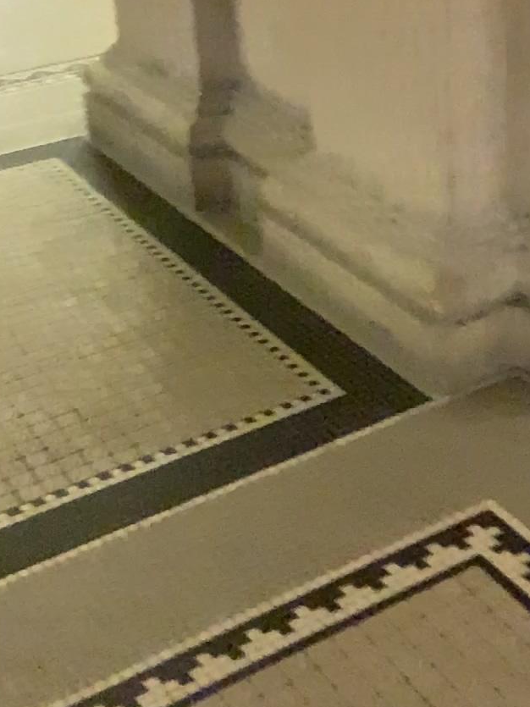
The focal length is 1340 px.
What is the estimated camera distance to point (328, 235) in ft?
9.12

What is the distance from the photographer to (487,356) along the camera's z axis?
8.33 feet

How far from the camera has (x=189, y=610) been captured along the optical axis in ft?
6.83

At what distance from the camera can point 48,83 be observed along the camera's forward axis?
439cm

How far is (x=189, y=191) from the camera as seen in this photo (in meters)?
3.34

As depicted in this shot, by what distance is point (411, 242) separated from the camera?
2540mm

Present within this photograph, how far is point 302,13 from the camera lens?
277cm

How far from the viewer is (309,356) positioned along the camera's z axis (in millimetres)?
2711

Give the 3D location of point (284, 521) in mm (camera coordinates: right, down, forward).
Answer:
(33, 271, 2253)

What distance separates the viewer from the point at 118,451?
2474mm
